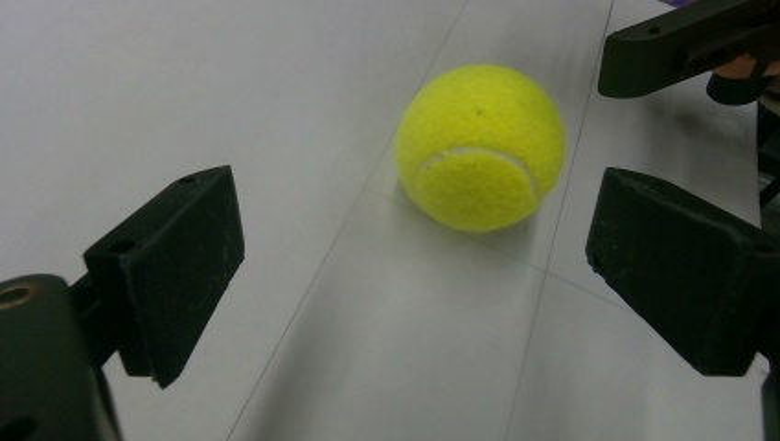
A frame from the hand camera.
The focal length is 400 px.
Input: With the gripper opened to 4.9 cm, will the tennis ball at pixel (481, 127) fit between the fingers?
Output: No.
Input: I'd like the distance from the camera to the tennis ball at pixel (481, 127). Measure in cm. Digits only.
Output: 13.5
